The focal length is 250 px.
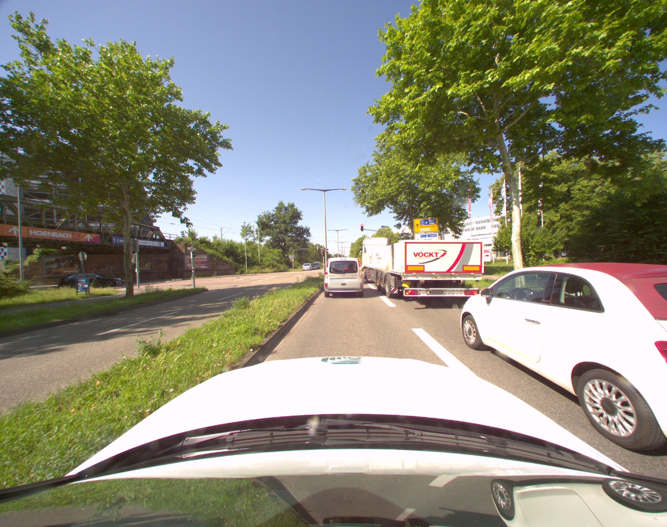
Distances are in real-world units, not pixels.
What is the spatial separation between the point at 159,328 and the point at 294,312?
11.9 feet

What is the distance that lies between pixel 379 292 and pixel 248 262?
4462cm

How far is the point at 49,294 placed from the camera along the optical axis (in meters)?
15.9

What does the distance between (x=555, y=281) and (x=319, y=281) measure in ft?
48.3

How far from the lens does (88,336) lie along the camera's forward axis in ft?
20.6

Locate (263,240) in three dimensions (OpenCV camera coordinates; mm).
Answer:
(-22586, -6551, 75752)

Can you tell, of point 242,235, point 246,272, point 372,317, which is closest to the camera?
point 372,317

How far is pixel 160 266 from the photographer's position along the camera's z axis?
41693 mm

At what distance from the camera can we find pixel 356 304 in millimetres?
9105

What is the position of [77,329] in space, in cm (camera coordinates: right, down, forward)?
(-759, 194, 726)

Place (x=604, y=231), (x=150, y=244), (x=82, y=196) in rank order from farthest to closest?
(x=150, y=244) > (x=82, y=196) > (x=604, y=231)

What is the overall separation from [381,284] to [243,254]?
4605 centimetres

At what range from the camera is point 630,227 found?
11.2 metres

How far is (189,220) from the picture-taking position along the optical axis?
17395mm

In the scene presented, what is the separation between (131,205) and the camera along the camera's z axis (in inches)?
559

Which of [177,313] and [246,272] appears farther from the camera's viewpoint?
[246,272]

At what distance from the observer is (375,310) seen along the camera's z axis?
7.97m

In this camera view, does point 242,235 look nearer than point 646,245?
No

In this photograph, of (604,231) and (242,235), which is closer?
(604,231)

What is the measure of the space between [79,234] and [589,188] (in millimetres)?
51475

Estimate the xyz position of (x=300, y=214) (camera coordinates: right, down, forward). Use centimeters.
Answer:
(-1166, -1470, 7762)

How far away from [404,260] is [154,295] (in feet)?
44.9

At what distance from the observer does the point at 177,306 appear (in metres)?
11.2
